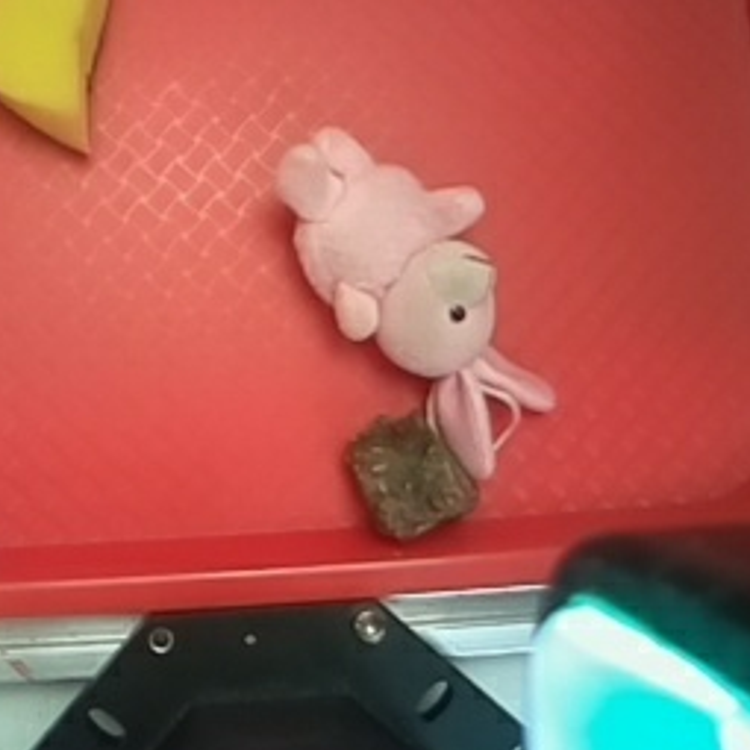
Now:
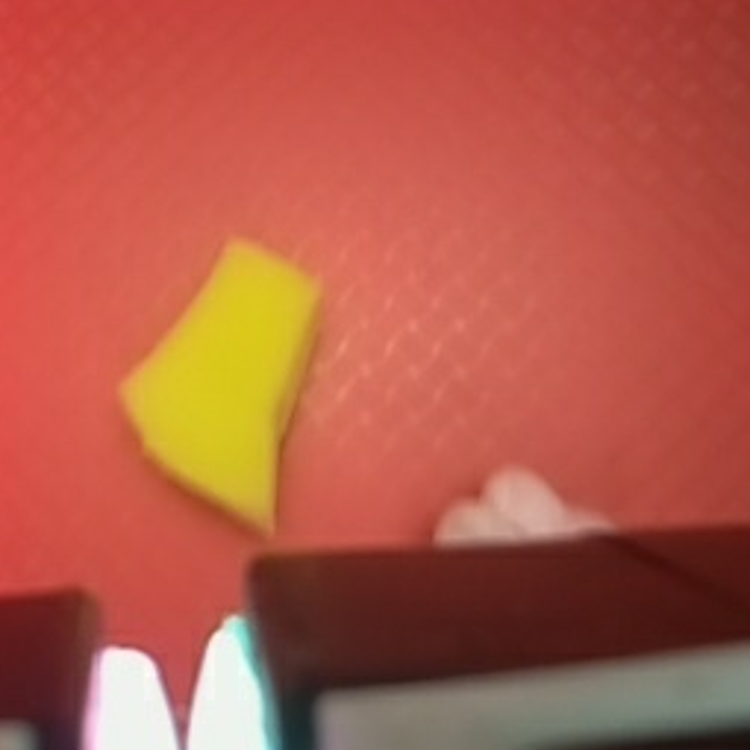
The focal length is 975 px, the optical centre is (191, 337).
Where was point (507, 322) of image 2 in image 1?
[322, 41]
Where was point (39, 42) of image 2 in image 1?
out of view
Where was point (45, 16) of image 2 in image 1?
out of view
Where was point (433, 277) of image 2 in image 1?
[262, 10]
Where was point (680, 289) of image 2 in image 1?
[454, 9]
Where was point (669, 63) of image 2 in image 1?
out of view
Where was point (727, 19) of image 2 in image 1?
out of view
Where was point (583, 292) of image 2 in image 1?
[380, 15]
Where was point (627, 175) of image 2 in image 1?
out of view
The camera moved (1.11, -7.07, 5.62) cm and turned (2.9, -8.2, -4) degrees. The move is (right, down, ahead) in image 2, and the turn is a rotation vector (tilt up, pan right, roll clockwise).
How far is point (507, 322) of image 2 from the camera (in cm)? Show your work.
Match in image 1: (322, 41)
Lens distortion: small
With the camera's turn undone = (322, 41) rotated by (-2.9, 8.2, 4) degrees = (484, 101)
Disparity in y = 101 - 322 = -221 px
Pixels from centre = 101 - 337 = -236 px
Depth = (focal length * move down - pixels from centre * move ahead) / disparity = (975 * (-7.07) - (-236) * 5.62) / (-221) = (-6893.25 - (-1326.32)) / (-221) = -5566.93 / (-221) = 25.2 cm
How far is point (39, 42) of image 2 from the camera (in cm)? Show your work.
Match in image 1: out of view, so can't triangulate
Depth ~ 27.7 cm
